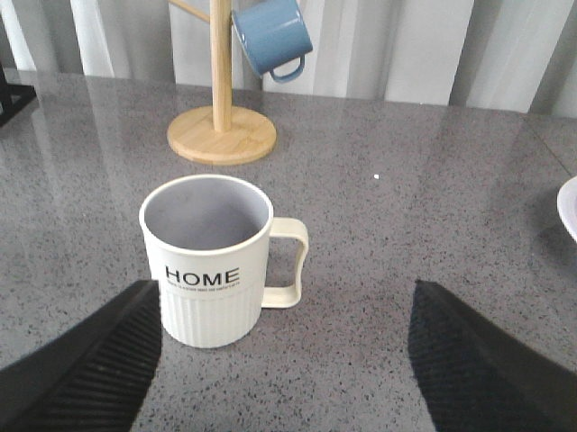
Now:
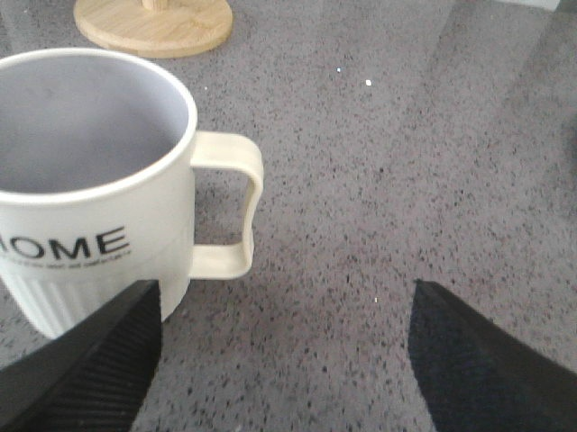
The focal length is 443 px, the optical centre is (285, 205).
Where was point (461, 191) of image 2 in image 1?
[444, 252]
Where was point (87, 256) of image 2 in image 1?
[219, 283]
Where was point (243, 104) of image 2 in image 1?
[287, 195]
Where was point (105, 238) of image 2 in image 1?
[229, 274]
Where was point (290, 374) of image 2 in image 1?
[328, 366]
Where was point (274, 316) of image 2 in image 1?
[316, 332]
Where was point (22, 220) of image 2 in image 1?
[195, 262]
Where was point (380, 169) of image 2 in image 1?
[386, 238]
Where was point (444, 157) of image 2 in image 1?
[432, 228]
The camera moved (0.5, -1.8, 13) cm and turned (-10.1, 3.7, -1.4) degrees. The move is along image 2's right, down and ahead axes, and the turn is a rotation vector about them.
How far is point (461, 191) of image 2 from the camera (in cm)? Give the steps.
Match in image 1: (444, 252)
Lens distortion: small
Corrected for the turn = (444, 252) rotated by (10.1, -3.7, 1.4) degrees = (412, 177)
Disparity in x = 412 - 461 = -49 px
Pixels from centre = 412 - 285 = 127 px
Depth = (focal length × move right - pixels from centre × move ahead) / disparity = (443 × 0.5 - 127 × 13) / (-49) = (221.5 - 1651) / (-49) = -1429.5 / (-49) = 29.2 cm
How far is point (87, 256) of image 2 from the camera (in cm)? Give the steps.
Match in image 1: (219, 283)
Lens distortion: small
Corrected for the turn = (219, 283) rotated by (10.1, -3.7, 1.4) degrees = (190, 203)
Disparity in x = 190 - 87 = 103 px
Pixels from centre = 190 - 285 = -95 px
Depth = (focal length × move right - pixels from centre × move ahead) / disparity = (443 × 0.5 - (-95) × 13) / 103 = (221.5 - (-1235)) / 103 = 1456.5 / 103 = 14.1 cm
